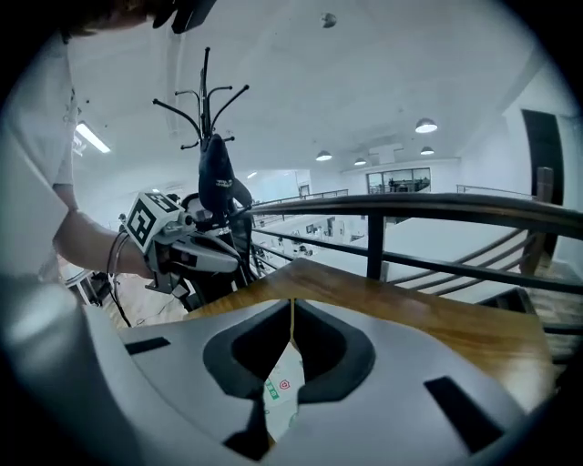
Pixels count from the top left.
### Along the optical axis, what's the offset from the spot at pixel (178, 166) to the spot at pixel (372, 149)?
Around 1.754 m.

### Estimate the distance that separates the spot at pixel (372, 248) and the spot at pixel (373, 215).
Around 0.138 m.

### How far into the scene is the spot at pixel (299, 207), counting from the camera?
Around 0.747 m.

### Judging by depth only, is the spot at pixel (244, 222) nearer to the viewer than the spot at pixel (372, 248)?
No.

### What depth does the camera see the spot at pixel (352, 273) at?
Around 0.505 m.

